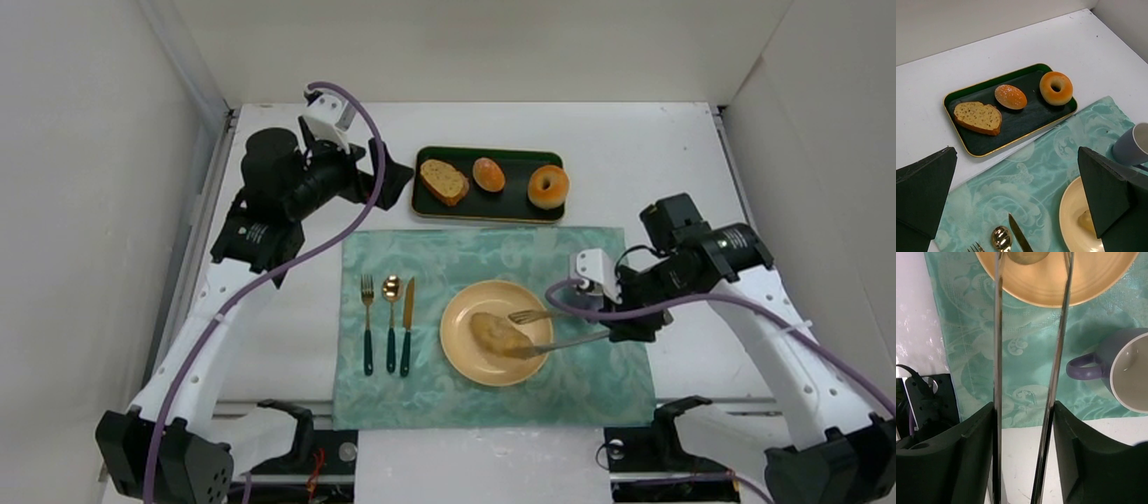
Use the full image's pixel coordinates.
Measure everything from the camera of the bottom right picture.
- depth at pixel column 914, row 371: 12.2 in.
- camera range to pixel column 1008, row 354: 11.4 in.
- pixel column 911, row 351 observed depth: 11.9 in.
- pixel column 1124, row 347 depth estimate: 7.2 in.
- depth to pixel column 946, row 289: 10.6 in.
